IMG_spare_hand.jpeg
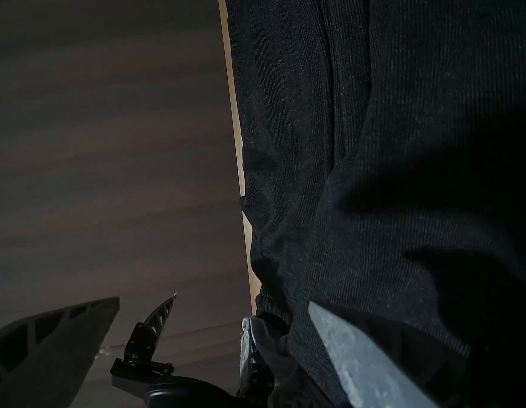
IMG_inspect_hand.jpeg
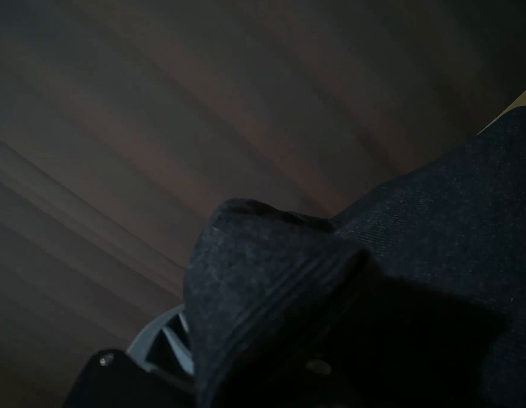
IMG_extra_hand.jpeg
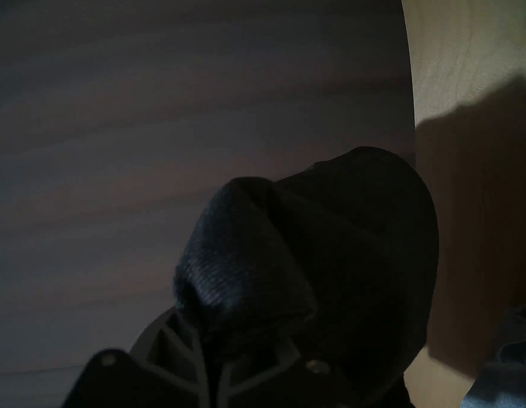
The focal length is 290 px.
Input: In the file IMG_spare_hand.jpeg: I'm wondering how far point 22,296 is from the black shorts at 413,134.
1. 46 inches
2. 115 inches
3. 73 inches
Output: 1. 46 inches
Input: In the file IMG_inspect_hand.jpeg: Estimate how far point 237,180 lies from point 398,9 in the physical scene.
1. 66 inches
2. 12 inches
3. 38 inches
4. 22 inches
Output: 4. 22 inches
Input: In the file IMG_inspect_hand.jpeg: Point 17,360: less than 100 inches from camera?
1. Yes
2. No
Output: 1. Yes
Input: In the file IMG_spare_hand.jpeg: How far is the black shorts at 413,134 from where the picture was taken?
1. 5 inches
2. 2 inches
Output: 1. 5 inches
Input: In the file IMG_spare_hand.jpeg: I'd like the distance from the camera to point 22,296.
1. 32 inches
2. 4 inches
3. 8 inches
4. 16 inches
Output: 1. 32 inches
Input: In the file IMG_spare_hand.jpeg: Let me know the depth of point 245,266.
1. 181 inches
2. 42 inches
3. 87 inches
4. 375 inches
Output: 2. 42 inches
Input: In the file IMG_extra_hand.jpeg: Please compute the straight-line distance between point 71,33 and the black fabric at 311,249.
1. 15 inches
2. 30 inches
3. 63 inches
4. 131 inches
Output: 2. 30 inches
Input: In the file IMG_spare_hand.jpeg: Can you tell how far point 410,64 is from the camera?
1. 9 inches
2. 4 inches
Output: 2. 4 inches
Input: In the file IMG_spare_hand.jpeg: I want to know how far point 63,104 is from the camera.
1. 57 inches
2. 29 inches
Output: 2. 29 inches
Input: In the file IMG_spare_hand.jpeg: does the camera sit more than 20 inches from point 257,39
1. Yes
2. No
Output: 2. No
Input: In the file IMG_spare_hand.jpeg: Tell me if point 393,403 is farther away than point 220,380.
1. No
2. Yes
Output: 1. No
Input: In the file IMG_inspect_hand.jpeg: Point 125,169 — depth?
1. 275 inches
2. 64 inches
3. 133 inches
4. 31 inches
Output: 4. 31 inches
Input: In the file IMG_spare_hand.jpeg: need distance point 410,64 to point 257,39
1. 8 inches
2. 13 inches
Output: 1. 8 inches
